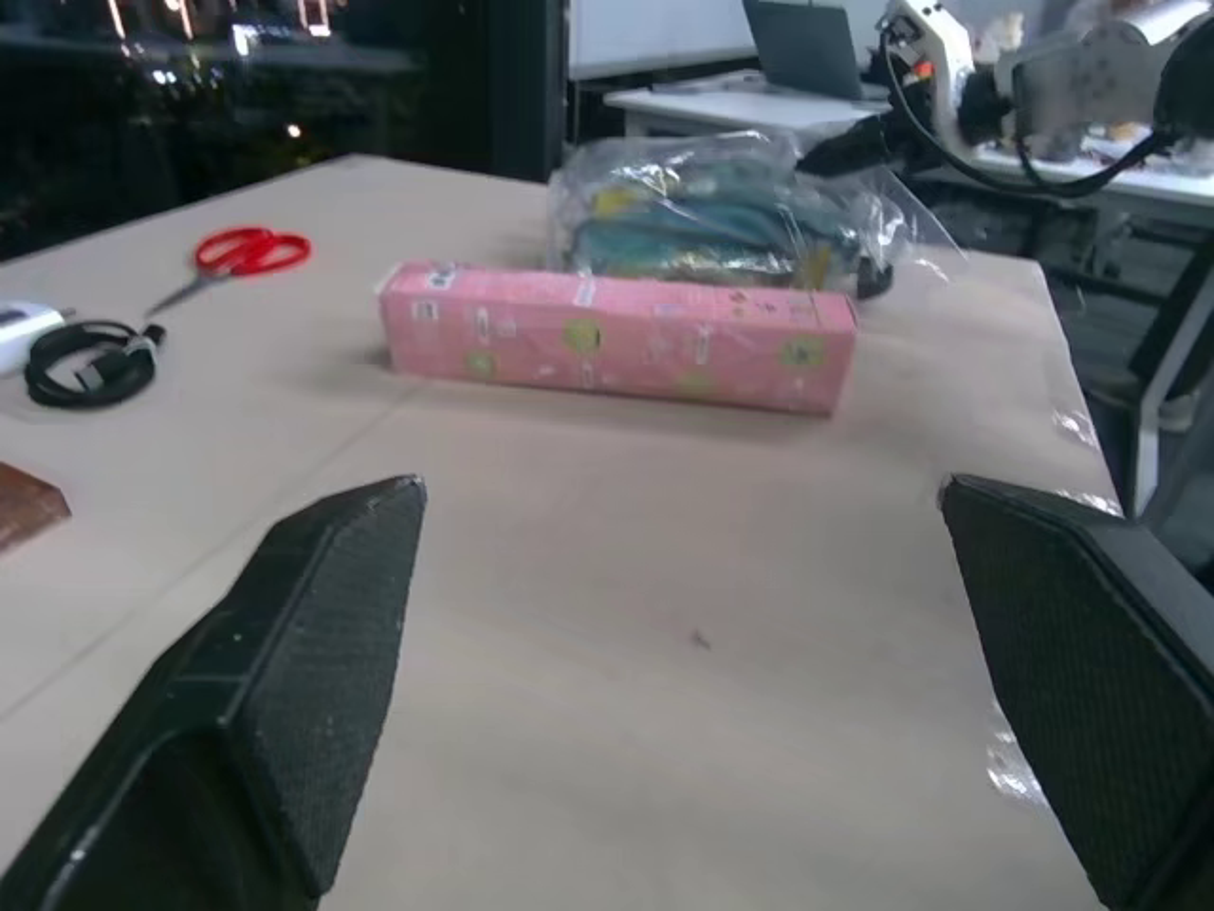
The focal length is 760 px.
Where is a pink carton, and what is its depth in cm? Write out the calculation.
Pixel: (755, 346)
Opposite edges: (384, 319), (851, 355)
Size in the image = √((851 - 384)² + (355 - 319)²) = 468 px
Actual size ≈ 25.2 cm
Distance from the camera = focal length × actual size / size in the image = 760 × 25.2 / 468 = 40.9 cm
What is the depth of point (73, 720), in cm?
23.2
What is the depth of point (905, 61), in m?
0.434
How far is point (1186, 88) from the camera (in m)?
0.349
